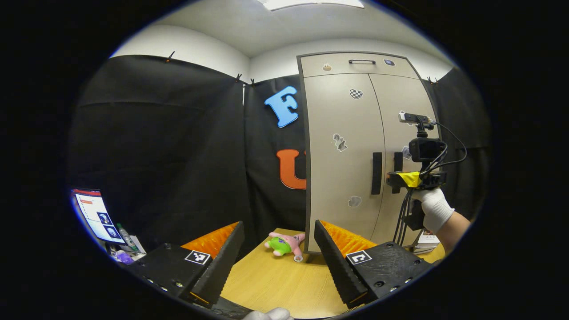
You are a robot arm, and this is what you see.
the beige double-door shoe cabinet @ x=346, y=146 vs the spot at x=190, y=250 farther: the beige double-door shoe cabinet @ x=346, y=146
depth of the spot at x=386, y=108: 34 cm
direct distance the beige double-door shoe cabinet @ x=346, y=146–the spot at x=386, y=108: 21 cm
